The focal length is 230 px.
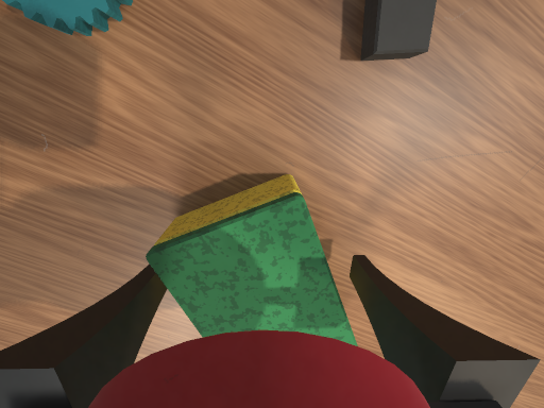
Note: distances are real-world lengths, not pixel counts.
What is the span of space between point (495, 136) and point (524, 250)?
7.8 cm

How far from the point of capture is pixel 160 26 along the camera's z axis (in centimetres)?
9.0

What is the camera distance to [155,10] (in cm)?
8.8

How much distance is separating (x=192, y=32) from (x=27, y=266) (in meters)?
0.149

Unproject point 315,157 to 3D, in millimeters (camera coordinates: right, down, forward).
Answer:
(21, -22, 112)

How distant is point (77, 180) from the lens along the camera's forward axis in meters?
0.111

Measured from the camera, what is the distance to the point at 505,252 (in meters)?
0.138

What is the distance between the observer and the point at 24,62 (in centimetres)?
9.3

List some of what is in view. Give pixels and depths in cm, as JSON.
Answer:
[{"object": "sponge", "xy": [252, 266], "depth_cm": 9.2}, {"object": "block", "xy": [396, 29], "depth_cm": 8.3}]

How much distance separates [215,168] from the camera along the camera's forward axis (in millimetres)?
112

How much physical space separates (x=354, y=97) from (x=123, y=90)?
0.099 meters

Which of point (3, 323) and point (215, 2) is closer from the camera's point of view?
point (215, 2)

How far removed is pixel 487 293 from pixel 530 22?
0.146 metres

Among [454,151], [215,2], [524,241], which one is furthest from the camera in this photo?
[524,241]

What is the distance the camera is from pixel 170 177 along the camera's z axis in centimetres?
11.2

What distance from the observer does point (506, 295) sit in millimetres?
151

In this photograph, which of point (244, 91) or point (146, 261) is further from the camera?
point (146, 261)

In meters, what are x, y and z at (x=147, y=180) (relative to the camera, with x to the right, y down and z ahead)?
(-0.060, -0.012, 0.112)
